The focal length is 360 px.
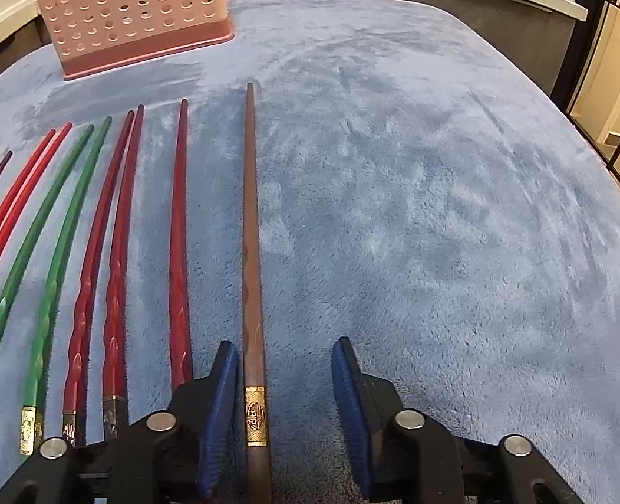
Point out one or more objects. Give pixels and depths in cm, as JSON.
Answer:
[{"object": "dark red chopstick", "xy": [178, 243], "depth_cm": 15.1}, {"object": "pink perforated holder", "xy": [134, 2], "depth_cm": 24.4}, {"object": "brown chopstick", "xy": [251, 243], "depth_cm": 15.2}]

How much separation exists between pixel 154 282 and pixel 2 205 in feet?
0.467

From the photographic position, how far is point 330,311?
5.27 inches

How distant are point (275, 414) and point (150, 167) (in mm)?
147

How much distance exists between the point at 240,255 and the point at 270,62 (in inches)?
7.53

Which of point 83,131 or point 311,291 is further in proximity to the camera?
point 83,131

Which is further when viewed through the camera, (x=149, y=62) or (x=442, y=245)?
(x=149, y=62)

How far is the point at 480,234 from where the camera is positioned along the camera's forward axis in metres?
0.157

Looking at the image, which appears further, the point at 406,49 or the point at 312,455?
the point at 406,49

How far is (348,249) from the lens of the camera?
0.151 meters

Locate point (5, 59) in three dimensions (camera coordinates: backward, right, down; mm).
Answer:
(-441, -573, -380)

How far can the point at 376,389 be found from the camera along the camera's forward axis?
0.089 meters

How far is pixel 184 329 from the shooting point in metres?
0.127

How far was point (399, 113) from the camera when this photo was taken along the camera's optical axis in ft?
0.708

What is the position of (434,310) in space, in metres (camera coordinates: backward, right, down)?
(-0.134, 0.048, 0.022)

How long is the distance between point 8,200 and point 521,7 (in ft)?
3.310

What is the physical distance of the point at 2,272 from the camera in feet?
0.471

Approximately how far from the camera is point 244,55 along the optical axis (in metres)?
0.276
